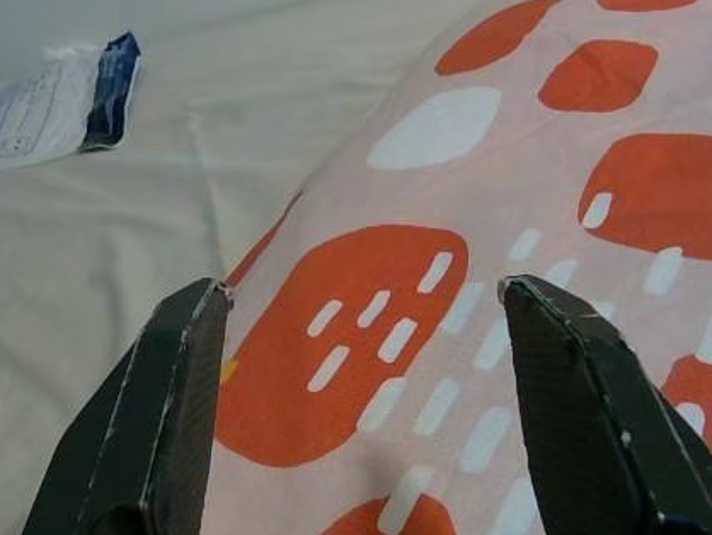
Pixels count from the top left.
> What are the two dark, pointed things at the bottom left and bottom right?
The gripper's fingers
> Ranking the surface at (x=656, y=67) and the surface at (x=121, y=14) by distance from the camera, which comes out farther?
the surface at (x=121, y=14)
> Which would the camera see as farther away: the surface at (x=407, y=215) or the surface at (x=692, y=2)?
the surface at (x=692, y=2)
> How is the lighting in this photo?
The lighting is rather dim, with muted colours.
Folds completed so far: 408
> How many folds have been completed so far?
So far, 408 folds have been completed.
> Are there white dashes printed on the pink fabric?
Yes, the pink fabric has white dashes printed on it.
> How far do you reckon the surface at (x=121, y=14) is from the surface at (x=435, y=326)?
73.6 cm
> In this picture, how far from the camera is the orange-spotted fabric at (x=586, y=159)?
20.0 cm
